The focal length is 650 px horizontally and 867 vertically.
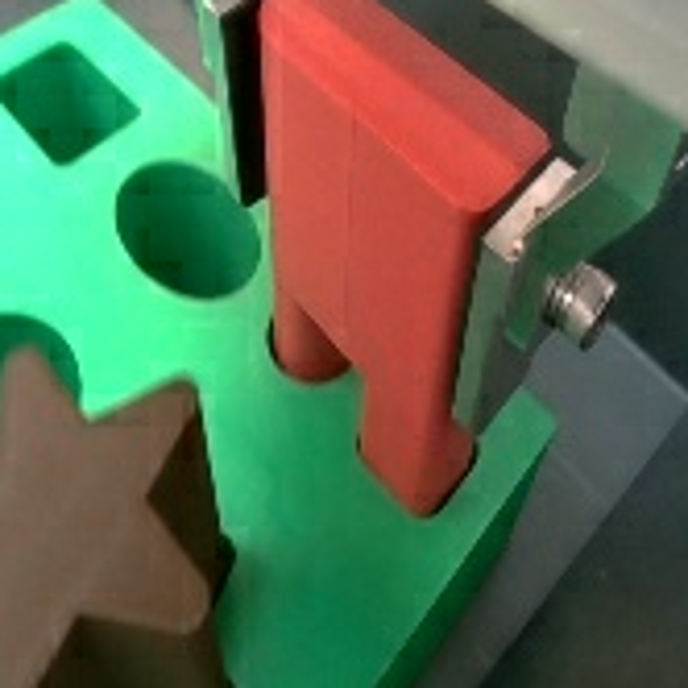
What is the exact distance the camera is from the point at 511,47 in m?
0.271

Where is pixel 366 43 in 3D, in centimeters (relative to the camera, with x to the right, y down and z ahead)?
(0.4, -4.0, 11.9)

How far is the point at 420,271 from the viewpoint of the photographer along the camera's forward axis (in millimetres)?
116

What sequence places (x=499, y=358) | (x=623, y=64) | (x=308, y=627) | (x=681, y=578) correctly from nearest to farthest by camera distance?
(x=623, y=64) < (x=499, y=358) < (x=308, y=627) < (x=681, y=578)

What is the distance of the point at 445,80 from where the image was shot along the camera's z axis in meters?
0.114

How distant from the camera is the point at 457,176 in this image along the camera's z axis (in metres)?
0.104

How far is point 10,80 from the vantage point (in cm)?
24.5

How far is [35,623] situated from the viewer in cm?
9.2

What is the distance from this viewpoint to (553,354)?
25.4 cm

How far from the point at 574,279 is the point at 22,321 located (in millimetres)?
154

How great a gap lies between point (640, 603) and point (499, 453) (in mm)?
47

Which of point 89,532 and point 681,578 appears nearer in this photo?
point 89,532

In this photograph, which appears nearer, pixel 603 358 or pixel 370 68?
pixel 370 68

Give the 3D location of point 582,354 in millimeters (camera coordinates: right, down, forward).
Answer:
(93, 3, 254)

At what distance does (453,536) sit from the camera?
15.8 centimetres

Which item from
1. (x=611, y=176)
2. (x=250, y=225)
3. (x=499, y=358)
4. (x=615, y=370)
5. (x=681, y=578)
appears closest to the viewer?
(x=611, y=176)

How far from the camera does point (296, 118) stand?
0.129 m

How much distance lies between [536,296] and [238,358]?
0.316 ft

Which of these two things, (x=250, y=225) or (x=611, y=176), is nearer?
(x=611, y=176)

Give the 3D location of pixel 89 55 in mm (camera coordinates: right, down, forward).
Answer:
(-97, -82, 249)

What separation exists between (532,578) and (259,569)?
3.93 inches

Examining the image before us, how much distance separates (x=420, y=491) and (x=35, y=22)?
0.213m

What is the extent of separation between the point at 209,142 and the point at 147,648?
15.6 cm
